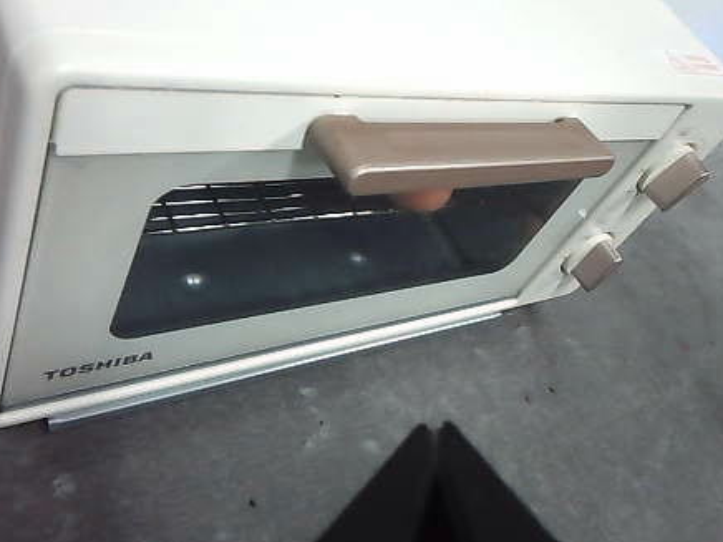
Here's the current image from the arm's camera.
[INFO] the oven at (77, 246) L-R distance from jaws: 4.4 in left
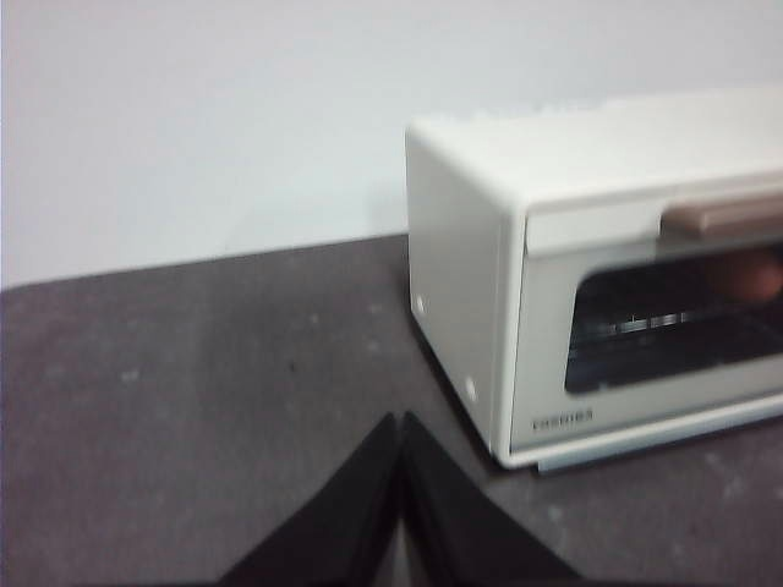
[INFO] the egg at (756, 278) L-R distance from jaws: 8.2 in right
